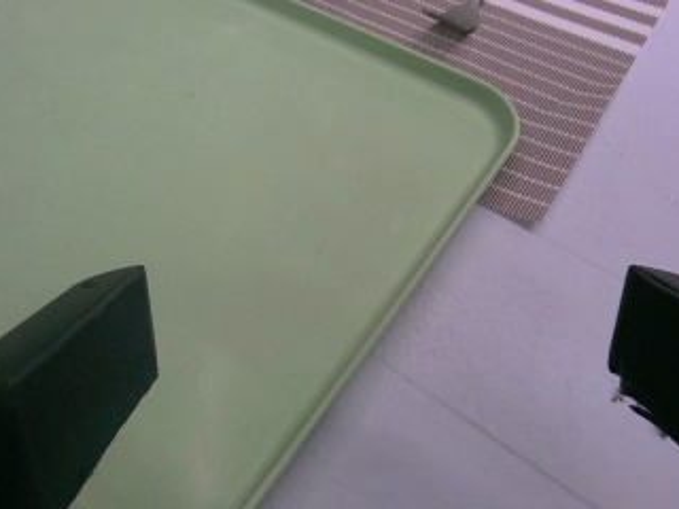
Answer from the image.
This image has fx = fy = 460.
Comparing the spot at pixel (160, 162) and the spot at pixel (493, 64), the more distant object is the spot at pixel (493, 64).
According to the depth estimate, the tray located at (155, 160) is 23.5 centimetres from the camera.
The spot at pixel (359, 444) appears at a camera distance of 16.7 centimetres.
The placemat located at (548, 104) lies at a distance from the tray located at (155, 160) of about 21.3 centimetres.
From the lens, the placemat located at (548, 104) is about 25.4 centimetres away.
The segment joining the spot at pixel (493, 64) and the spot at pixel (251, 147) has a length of 15.1 centimetres.
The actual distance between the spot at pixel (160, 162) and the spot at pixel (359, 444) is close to 16.6 centimetres.
